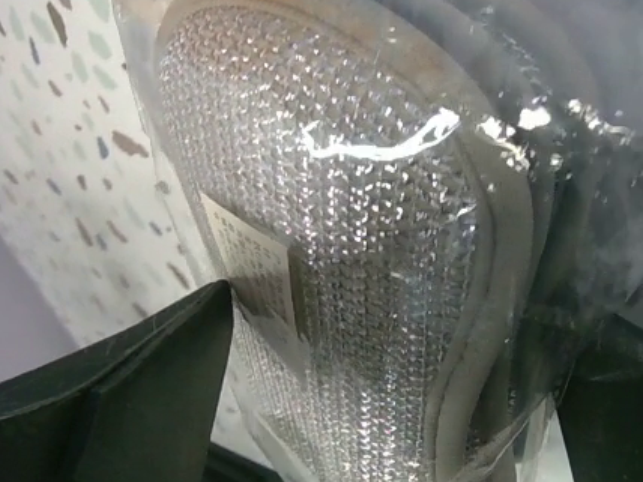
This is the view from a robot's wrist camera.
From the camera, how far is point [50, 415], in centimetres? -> I'd estimate 7.5 cm.
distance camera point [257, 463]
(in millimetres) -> 439 mm.
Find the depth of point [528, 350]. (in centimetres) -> Close to 10.4 cm.
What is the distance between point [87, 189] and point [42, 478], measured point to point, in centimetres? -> That's roughly 32.2 cm.
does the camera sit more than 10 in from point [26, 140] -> yes
